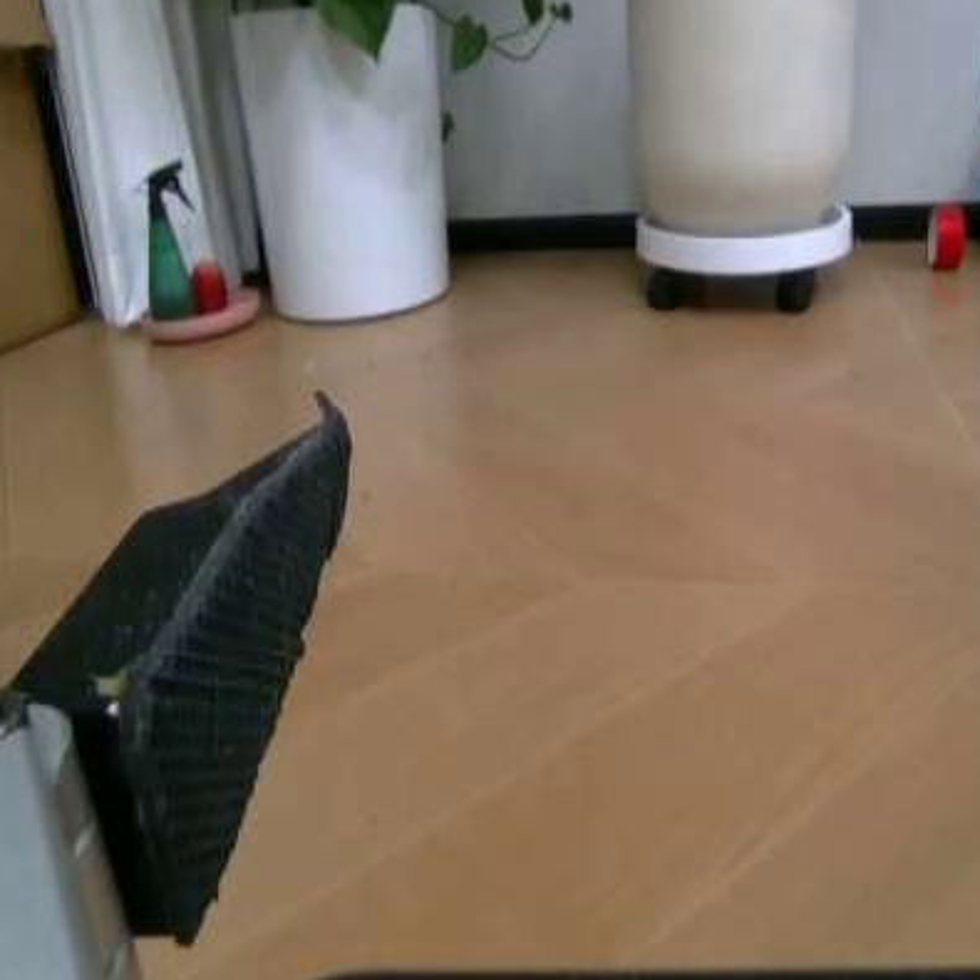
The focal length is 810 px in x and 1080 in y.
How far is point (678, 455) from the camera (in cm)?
95.8
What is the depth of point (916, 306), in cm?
139.1
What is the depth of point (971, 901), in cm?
45.7
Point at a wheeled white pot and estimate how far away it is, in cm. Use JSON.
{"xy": [343, 127], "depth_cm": 142.5}
